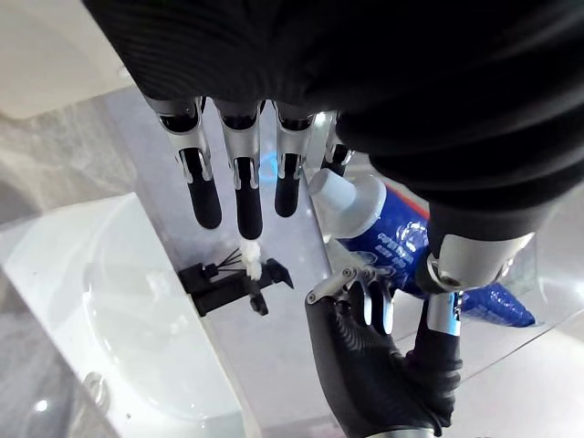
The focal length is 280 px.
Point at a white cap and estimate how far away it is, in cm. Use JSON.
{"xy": [339, 198], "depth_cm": 15.2}
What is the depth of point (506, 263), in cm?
10.1
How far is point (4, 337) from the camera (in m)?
0.205
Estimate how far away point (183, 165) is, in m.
0.126
